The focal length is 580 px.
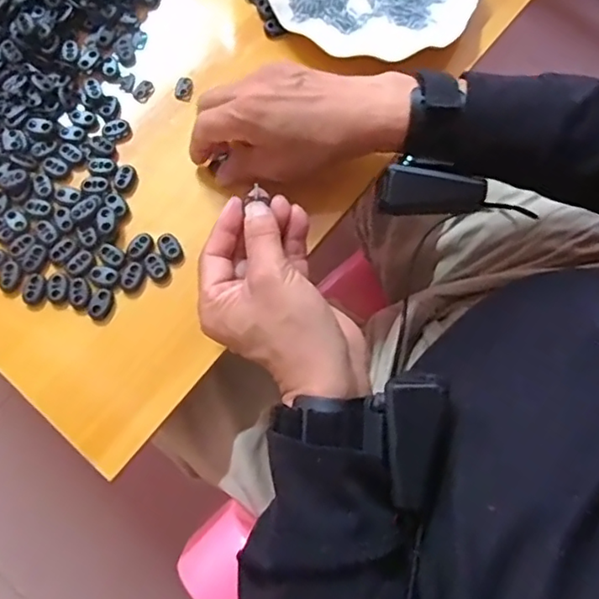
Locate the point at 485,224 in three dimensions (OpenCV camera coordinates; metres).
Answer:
(0.156, -0.064, 0.486)

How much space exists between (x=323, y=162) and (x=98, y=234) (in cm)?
16.9

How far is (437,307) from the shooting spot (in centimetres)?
47.1

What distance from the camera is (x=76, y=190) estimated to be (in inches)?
16.40

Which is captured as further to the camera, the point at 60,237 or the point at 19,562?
the point at 19,562

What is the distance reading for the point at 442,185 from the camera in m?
0.38

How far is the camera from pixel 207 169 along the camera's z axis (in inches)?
16.76

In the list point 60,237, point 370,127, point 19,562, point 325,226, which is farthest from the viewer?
point 19,562

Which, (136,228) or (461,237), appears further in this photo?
(461,237)

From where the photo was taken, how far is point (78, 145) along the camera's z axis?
1.392ft

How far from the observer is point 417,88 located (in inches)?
14.29

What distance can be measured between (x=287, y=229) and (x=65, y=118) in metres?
0.20

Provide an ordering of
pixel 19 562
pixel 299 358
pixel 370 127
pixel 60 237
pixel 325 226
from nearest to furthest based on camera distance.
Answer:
1. pixel 299 358
2. pixel 370 127
3. pixel 60 237
4. pixel 325 226
5. pixel 19 562

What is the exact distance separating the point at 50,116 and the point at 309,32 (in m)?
0.21

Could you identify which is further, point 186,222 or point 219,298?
point 186,222

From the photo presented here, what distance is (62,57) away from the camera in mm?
434

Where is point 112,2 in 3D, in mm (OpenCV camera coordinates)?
(-152, -241, 440)

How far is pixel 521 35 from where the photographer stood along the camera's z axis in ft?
3.47

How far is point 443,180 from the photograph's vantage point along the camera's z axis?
38.0 centimetres

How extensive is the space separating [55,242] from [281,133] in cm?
18.1

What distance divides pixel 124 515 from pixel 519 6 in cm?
79.4

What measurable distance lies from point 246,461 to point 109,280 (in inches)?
6.49

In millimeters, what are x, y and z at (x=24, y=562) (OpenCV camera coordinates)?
(-373, 351, 824)
